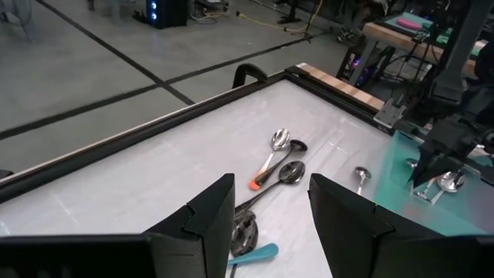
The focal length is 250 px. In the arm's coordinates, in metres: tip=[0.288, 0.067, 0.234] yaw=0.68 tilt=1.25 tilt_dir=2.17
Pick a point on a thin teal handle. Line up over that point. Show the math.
Thin teal handle: at (266, 252)
Going straight down, the gripper lands: below the image
Error right in the image ≈ 0.065 m
Error up in the image ≈ 0.091 m
Image right, in the arm's axes = (cos(yaw), sin(yaw)) = (cos(0.68), sin(0.68)) = (0.778, 0.629)
Image up, in the arm's axes = (-sin(yaw), cos(yaw)) = (-0.629, 0.778)
Move = error right × image right + error up × image up = 0.065 × (0.778, 0.629) + 0.091 × (-0.629, 0.778) = (-0.007, 0.112) m
Goal = tip + move = (0.288, 0.067) + (-0.007, 0.112) = (0.281, 0.179) m
Length of the move = √((-0.007)² + 0.112²) = 0.112 m
Lined up before moving (within 0.02 m)? 0.112 ≥ 0.02, so no
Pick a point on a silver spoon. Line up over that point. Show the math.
Silver spoon: at (292, 171)
Going straight down, the gripper lands: below the image
Error right in the image ≈ 0.119 m
Error up in the image ≈ 0.244 m
Image right, in the arm's axes = (cos(yaw), sin(yaw)) = (cos(0.68), sin(0.68)) = (0.778, 0.629)
Image up, in the arm's axes = (-sin(yaw), cos(yaw)) = (-0.629, 0.778)
Move = error right × image right + error up × image up = 0.119 × (0.778, 0.629) + 0.244 × (-0.629, 0.778) = (-0.061, 0.265) m
Goal = tip + move = (0.288, 0.067) + (-0.061, 0.265) = (0.227, 0.332) m
Length of the move = √((-0.061)² + 0.265²) = 0.272 m
Lined up before moving (within 0.02 m)? 0.272 ≥ 0.02, so no
